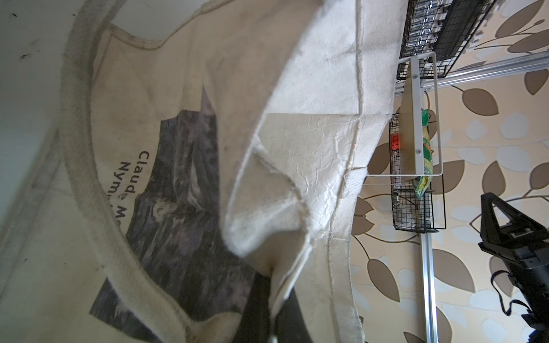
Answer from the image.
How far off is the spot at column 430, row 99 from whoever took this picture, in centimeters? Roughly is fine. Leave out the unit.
71
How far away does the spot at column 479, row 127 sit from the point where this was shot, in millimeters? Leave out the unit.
640
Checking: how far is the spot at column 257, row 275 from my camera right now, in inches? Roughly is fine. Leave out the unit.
3
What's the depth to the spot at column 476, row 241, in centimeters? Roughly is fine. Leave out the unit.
62
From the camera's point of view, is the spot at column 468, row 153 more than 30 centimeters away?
Yes
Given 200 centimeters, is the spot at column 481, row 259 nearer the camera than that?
Yes
